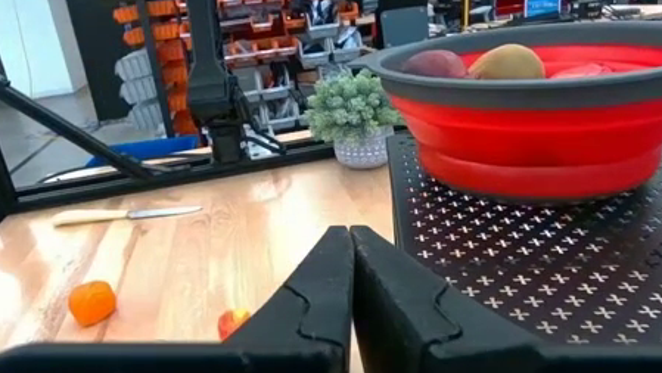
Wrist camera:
<question>So how far away from us is point [440, 239] in this picture, in inches? No need to be exact. Return JSON.</question>
<answer>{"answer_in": 10}</answer>
<question>Pick the farther one: point [14, 264] or point [55, 317]. Return JSON.</question>
<answer>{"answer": "point [14, 264]"}</answer>
<question>Let me know the depth of point [252, 202]. (in inches) No need to be exact. Return JSON.</question>
<answer>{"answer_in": 26}</answer>
